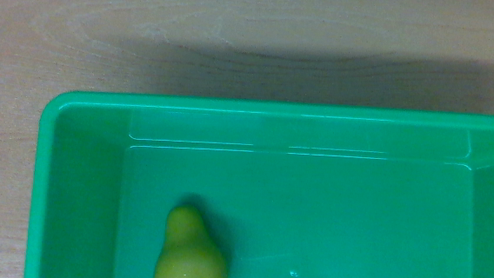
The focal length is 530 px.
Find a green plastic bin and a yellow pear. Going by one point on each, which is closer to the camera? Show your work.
Green plastic bin: pixel (354, 218), depth ~ 51.9 cm
Yellow pear: pixel (190, 270), depth ~ 44.9 cm
Comparison: 44.9 < 51.9
Answer: yellow pear
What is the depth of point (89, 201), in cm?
45.2
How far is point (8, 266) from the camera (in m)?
0.509
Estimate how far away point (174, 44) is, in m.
0.529
